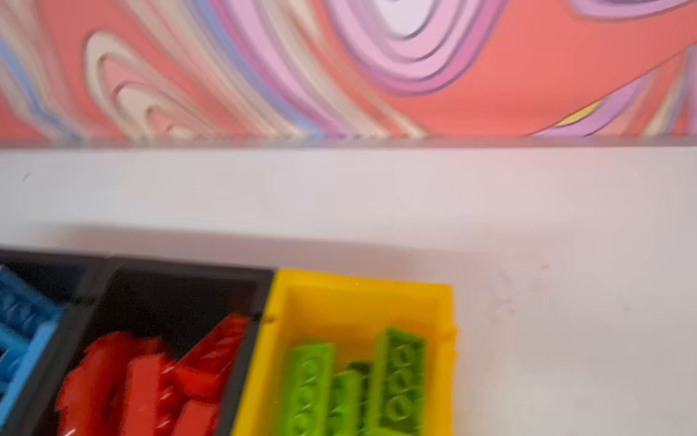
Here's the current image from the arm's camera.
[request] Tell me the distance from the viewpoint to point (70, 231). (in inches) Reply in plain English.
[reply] Around 17.3 inches.
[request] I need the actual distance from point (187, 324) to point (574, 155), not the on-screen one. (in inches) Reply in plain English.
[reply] The distance is about 16.5 inches.
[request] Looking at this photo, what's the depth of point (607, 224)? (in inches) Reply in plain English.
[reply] Roughly 15.2 inches.
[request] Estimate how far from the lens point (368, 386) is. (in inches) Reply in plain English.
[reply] Approximately 10.6 inches.
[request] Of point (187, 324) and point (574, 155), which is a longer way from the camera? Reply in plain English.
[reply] It's point (574, 155).
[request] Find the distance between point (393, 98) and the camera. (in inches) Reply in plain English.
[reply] I'd say 18.4 inches.
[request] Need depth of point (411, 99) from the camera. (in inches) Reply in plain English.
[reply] About 18.4 inches from the camera.
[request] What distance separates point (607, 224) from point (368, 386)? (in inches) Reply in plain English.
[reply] Roughly 11.3 inches.
